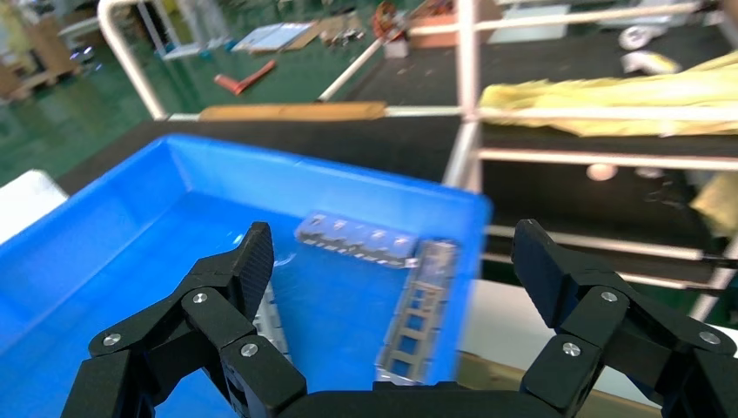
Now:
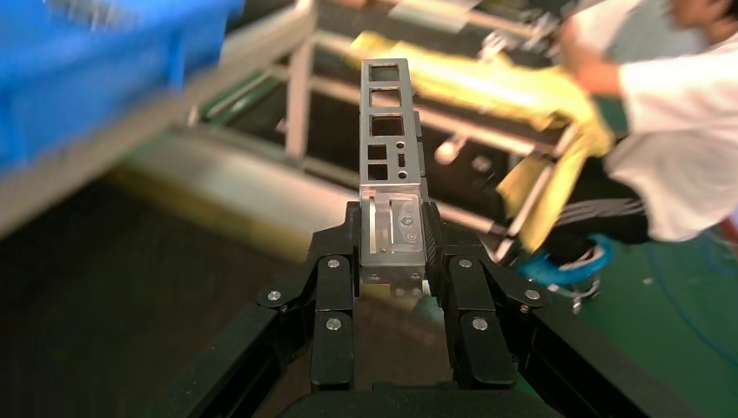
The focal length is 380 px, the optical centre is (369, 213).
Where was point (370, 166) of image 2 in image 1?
moved
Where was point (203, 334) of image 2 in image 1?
out of view
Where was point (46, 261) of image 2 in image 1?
out of view
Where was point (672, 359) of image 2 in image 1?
out of view
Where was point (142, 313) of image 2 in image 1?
out of view
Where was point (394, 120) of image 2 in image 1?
moved
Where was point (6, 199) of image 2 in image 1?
out of view
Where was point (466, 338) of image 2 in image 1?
on the gripper
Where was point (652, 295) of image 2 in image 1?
out of view
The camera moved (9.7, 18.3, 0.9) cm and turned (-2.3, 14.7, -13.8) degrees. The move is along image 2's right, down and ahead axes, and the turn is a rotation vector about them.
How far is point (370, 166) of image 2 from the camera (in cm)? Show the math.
In image 1: it moved, so can't triangulate
Depth by eye: about 17.8 cm
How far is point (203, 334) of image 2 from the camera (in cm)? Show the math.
In image 1: out of view, so can't triangulate
Depth by eye: about 35.7 cm
